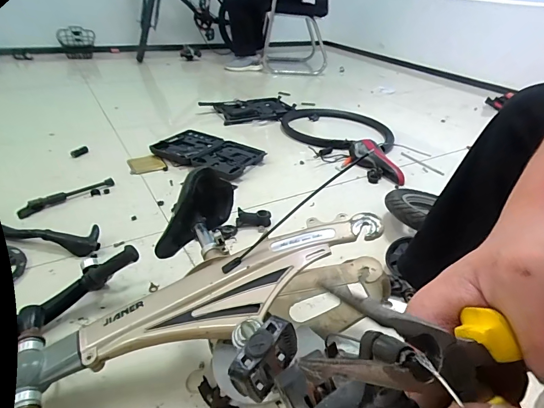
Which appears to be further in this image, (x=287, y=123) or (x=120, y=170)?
(x=287, y=123)

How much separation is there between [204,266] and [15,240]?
1.923ft

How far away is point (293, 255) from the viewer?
1.778 ft

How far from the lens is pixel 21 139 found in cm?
134.1

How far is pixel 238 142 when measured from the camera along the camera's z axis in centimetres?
147.2

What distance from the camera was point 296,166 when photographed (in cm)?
138.6

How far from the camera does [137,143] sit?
1.662 meters

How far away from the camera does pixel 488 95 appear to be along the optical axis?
2.355 meters

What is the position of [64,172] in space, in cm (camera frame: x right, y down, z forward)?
(-68.3, -10.5, 117.1)

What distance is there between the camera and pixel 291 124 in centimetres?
172.3

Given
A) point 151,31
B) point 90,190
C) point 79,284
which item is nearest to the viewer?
point 79,284

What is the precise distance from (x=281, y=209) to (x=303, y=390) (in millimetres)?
951

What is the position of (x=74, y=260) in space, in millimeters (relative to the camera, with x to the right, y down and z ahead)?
(-475, 136, 853)

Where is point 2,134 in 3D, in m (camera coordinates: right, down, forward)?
(-1.017, -0.264, 1.341)

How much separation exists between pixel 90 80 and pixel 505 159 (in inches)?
105.57

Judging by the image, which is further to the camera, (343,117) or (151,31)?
(151,31)

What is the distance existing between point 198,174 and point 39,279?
0.445 metres

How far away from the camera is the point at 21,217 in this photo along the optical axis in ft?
3.189

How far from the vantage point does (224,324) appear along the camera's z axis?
1.722 feet

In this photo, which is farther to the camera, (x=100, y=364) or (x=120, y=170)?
(x=120, y=170)

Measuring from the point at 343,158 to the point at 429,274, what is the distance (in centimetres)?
106.7

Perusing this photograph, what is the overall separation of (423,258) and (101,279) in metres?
0.616

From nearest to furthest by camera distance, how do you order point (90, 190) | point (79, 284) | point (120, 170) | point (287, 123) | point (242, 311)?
point (242, 311) < point (79, 284) < point (90, 190) < point (120, 170) < point (287, 123)
